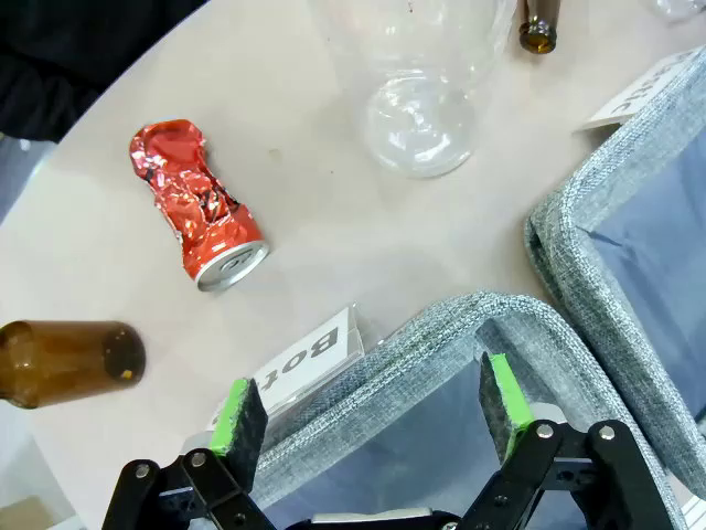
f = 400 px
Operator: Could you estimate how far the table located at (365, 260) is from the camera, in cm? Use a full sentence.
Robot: The table located at (365, 260) sits 26 cm from the camera.
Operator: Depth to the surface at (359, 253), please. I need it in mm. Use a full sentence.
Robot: The surface at (359, 253) lies at roughly 257 mm from the camera.
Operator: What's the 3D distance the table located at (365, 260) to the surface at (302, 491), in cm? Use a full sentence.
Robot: The real-world distance between the table located at (365, 260) and the surface at (302, 491) is approximately 16 cm.
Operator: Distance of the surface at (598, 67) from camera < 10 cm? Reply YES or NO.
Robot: NO
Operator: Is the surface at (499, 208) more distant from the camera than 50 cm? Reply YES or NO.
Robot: NO
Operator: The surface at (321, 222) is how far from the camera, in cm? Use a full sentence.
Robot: In this image, the depth of the surface at (321, 222) is roughly 26 cm.
